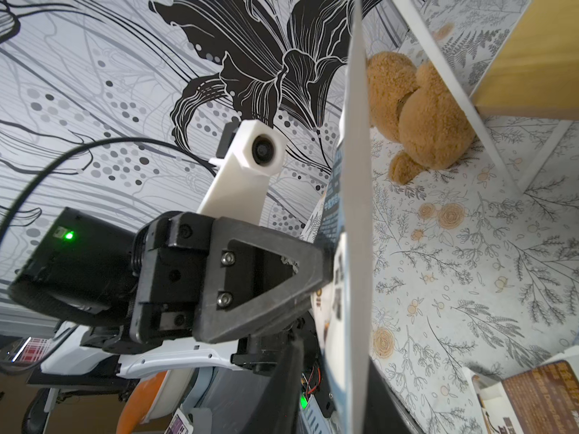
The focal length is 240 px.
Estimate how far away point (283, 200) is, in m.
0.69
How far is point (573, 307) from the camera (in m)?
0.23
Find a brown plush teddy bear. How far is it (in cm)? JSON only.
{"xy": [417, 115], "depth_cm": 34.7}
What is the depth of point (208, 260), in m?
0.14
